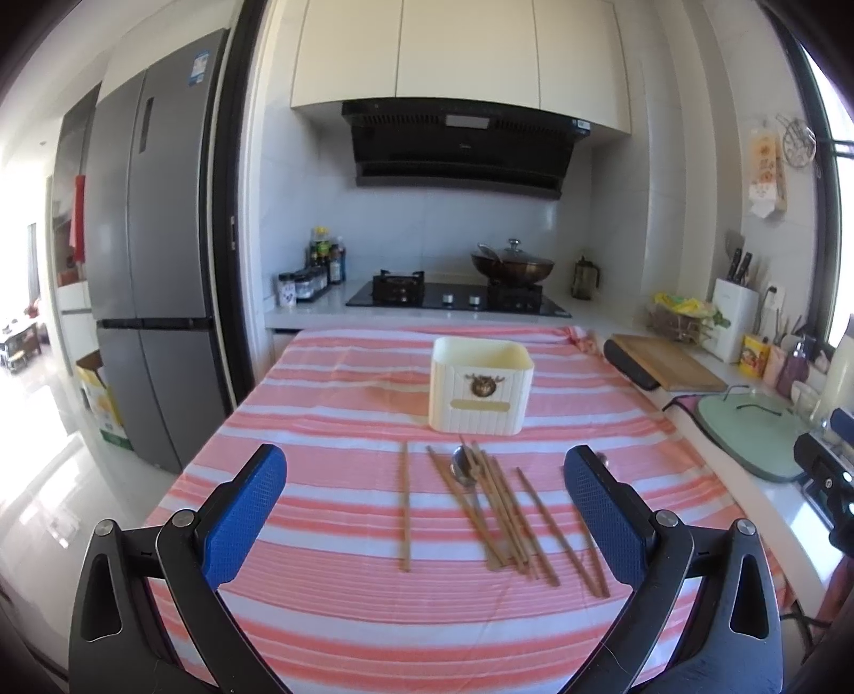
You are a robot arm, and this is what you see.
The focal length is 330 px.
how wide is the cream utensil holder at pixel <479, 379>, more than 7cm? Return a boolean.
True
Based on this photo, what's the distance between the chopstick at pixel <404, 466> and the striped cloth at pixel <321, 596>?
Approximately 22.9cm.
